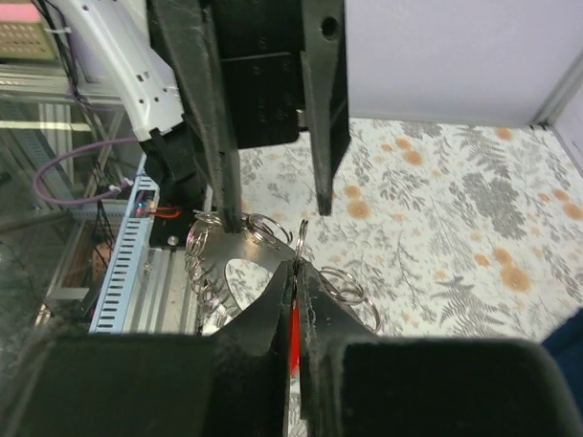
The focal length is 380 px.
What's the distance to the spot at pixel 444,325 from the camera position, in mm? I'd estimate 513 millimeters.
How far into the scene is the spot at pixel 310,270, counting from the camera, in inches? It's about 5.2 inches away.
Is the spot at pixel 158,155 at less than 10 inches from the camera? No.
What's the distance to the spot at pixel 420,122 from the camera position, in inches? Estimated at 30.8 inches.
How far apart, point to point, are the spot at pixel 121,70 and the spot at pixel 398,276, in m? Looks like 0.457 meters.
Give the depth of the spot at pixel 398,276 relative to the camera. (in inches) Roughly 21.8 inches from the viewpoint.
